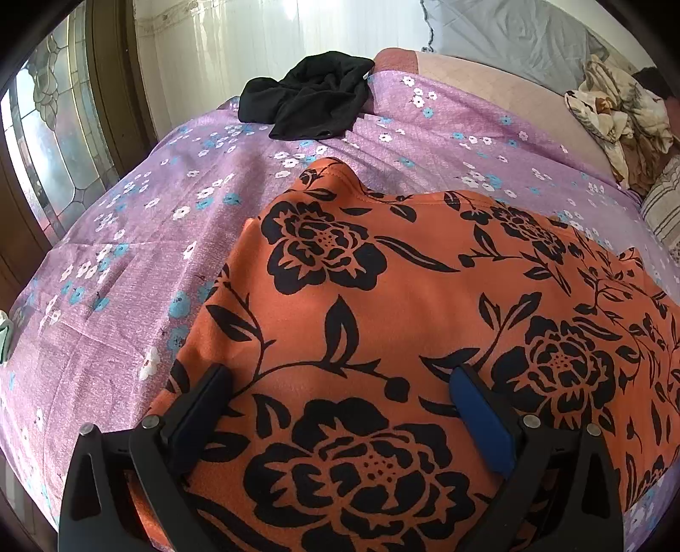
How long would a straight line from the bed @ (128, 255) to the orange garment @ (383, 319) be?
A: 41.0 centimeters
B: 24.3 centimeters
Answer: B
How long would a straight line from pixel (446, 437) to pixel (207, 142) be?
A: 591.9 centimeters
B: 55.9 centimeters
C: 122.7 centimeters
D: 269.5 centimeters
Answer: B
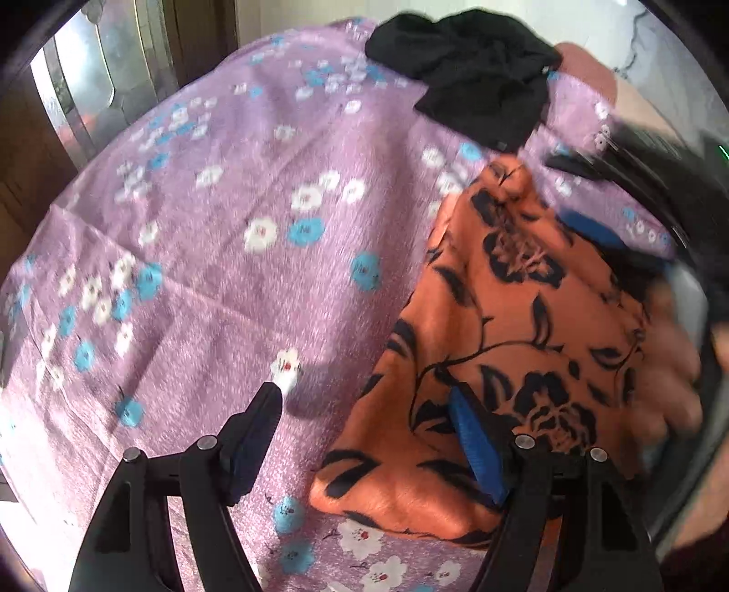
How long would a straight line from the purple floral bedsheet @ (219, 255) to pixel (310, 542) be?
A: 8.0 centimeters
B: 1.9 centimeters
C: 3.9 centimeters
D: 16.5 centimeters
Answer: D
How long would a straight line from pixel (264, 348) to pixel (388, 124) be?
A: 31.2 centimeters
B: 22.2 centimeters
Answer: B
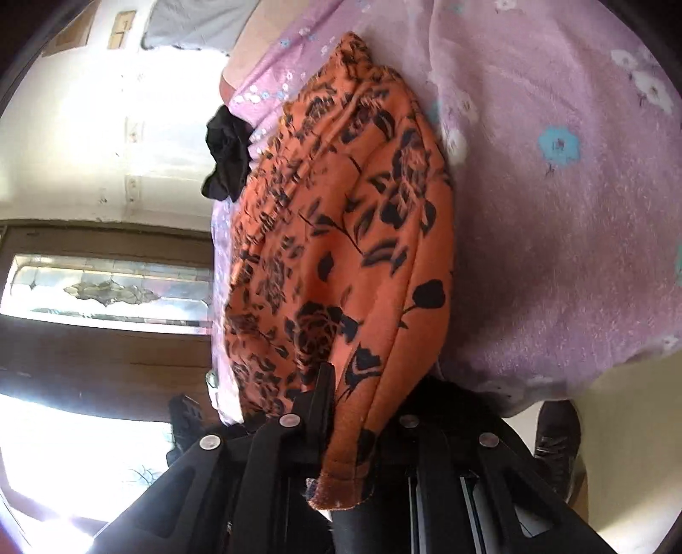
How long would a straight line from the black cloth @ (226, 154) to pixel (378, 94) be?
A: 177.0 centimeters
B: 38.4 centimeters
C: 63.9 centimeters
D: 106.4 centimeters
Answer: C
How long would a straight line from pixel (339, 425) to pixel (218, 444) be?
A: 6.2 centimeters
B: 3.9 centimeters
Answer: B
